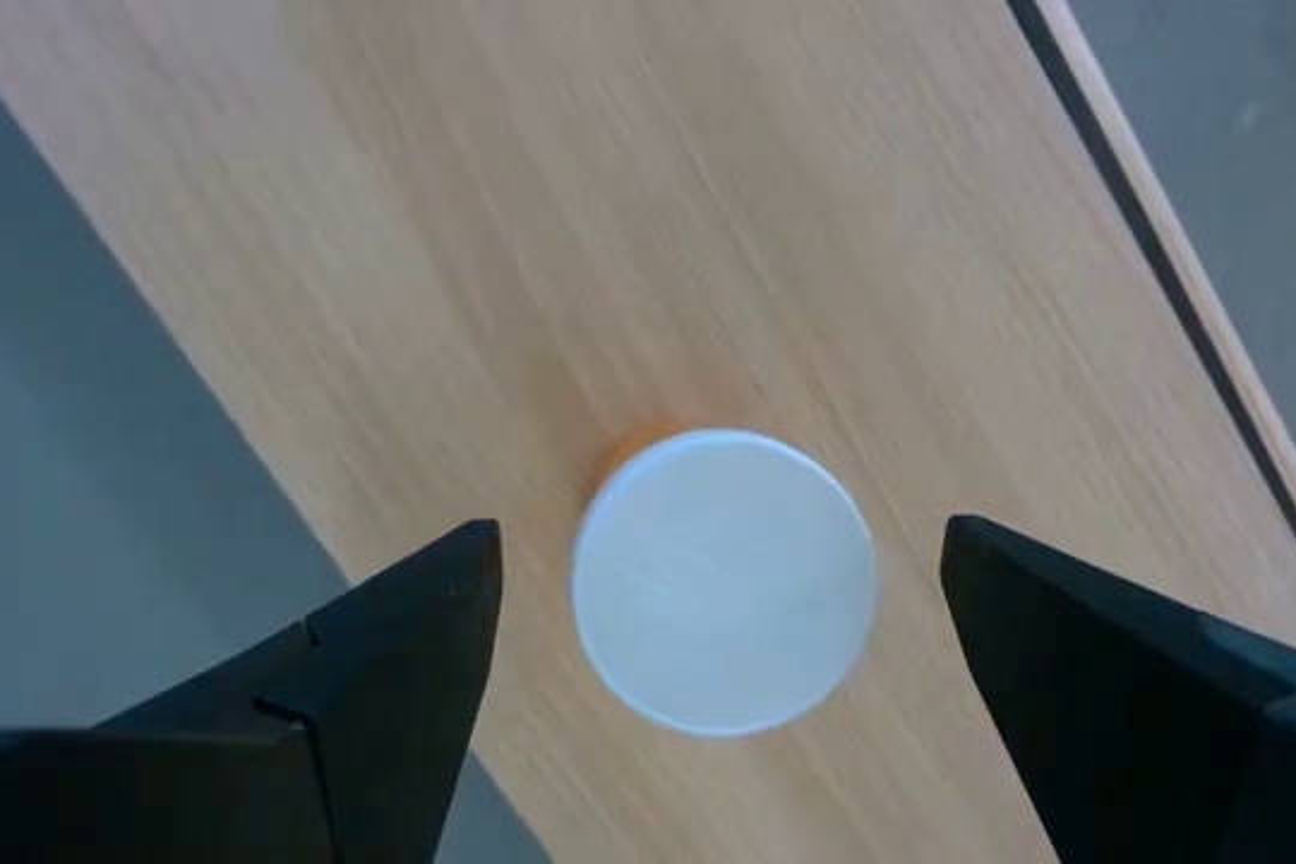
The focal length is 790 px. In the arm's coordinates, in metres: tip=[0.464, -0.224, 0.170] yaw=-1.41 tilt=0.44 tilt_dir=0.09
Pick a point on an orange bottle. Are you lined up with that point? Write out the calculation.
Orange bottle: at (723, 577)
Spot straight below the gripper: (740, 560)
Error right in the picture ≈ -0.002 m
Error up in the picture ≈ -0.003 m
Picture right, in the arm's axes = (cos(yaw), sin(yaw)) = (cos(-1.41), sin(-1.41)) = (0.160, -0.987)
Picture up, in the arm's axes = (-sin(yaw), cos(yaw)) = (0.987, 0.160)
Move = error right × picture right + error up × picture up = -0.002 × (0.160, -0.987) + (-0.003) × (0.987, 0.160) = (-0.003, 0.001) m
Goal = tip + move = (0.464, -0.224) + (-0.003, 0.001) = (0.461, -0.223) m
Length of the move = √((-0.003)² + 0.001²) = 0.003 m
Lined up (within 0.02 m)? 0.003 < 0.02, so yes
